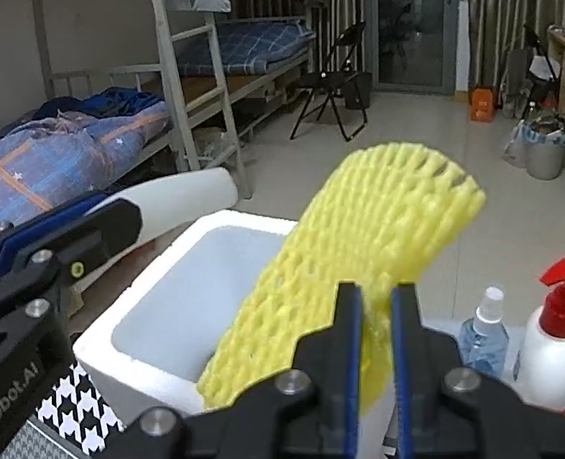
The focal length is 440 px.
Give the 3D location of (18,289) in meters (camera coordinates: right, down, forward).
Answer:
(-0.075, 0.019, 0.108)

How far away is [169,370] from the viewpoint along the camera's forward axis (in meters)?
0.31

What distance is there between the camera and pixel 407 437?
0.233ft

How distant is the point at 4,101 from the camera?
1.99 metres

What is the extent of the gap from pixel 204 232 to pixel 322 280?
21.7 centimetres

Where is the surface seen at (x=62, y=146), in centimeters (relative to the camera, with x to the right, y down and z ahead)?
(-71.9, -23.8, 127.4)

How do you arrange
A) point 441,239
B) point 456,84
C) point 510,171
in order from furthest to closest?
point 456,84 → point 510,171 → point 441,239

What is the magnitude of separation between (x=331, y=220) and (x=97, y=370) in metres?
0.17

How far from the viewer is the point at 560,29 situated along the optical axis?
2.43 m

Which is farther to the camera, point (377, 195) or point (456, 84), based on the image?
point (456, 84)

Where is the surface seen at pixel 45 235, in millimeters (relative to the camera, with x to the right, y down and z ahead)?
(-85, 4, 142)

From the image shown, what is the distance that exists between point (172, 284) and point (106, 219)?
6.62 inches

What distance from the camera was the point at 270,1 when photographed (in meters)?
3.52

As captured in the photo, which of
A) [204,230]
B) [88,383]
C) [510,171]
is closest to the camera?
[204,230]

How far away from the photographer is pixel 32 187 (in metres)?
1.15

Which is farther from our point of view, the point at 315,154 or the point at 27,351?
the point at 315,154

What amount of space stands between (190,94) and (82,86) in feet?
2.32

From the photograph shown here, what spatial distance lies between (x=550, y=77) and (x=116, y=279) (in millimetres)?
2774

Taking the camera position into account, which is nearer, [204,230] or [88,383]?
[204,230]

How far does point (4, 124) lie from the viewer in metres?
2.02

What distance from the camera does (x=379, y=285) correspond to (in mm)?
121

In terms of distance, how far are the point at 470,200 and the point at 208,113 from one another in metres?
2.06

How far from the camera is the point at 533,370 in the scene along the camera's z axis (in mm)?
228
